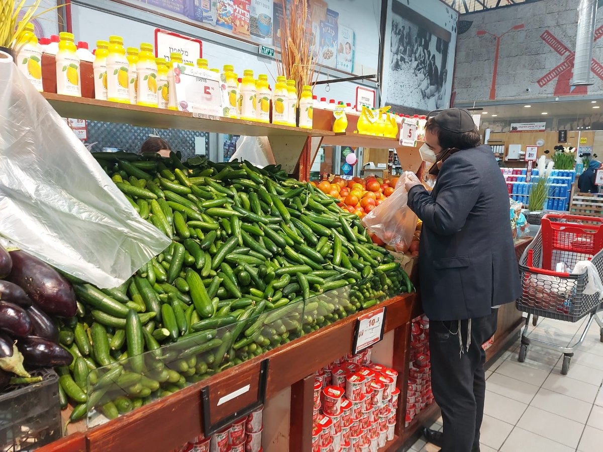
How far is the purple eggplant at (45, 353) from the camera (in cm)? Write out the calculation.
Opposite edges: (19, 350), (72, 354)
Physical span ≈ 12.8 cm
Apparent span = √((72 - 19)² + (354 - 350)²) = 53 px
Focal length ≈ 400 px
Distance = focal length · physical span / apparent span = 400 · 12.8 / 53 = 96.6 cm
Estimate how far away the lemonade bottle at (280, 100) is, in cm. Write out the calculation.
Opposite edges: (280, 75), (280, 124)
Physical span ≈ 25.0 cm
Apparent span = 124 - 75 = 49 px
Distance = focal length · physical span / apparent span = 400 · 25.0 / 49 = 204.1 cm
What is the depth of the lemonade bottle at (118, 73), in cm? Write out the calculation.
Opposite edges: (116, 36), (119, 102)
Physical span ≈ 24.5 cm
Apparent span = √((119 - 116)² + (102 - 36)²) = 66 px
Distance = focal length · physical span / apparent span = 400 · 24.5 / 66 = 148.5 cm
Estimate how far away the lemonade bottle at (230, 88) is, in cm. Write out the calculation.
Opposite edges: (228, 64), (232, 118)
Physical span ≈ 24.5 cm
Apparent span = √((232 - 228)² + (118 - 64)²) = 54 px
Distance = focal length · physical span / apparent span = 400 · 24.5 / 54 = 181.5 cm
